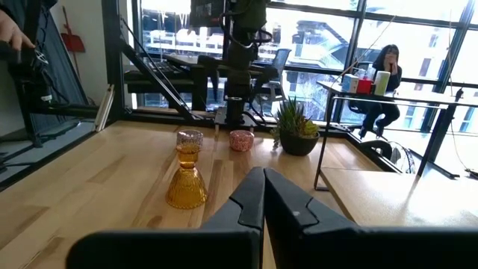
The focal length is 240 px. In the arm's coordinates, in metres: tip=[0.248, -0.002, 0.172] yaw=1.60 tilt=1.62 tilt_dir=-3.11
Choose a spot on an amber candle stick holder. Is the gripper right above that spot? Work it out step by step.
Amber candle stick holder: at (187, 195)
Where the gripper would land: below the picture
Offset right in the picture ≈ -0.084 m
Offset up in the picture ≈ 0.240 m
Picture right, in the arm's axes = (cos(yaw), sin(yaw)) = (cos(1.60), sin(1.60)) = (-0.029, 1.000)
Picture up, in the arm's axes = (-sin(yaw), cos(yaw)) = (-1.000, -0.029)
Move = offset right * picture right + offset up * picture up = -0.084 * (-0.029, 1.000) + 0.240 * (-1.000, -0.029) = (-0.238, -0.091) m
New position = tip + move = (0.248, -0.002) + (-0.238, -0.091) = (0.010, -0.093) m
Length of the move = sqrt((-0.238)^2 + (-0.091)^2) = 0.255 m
Lined up (within 0.02 m)? 0.255 >= 0.02, so no
